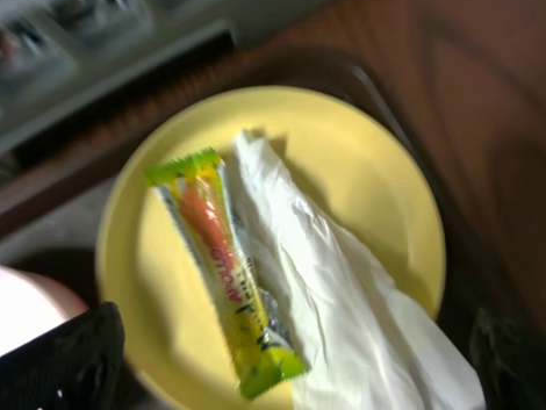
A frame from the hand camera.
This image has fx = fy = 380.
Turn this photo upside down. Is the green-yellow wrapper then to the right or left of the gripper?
right

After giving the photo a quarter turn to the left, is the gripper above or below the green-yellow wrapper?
above

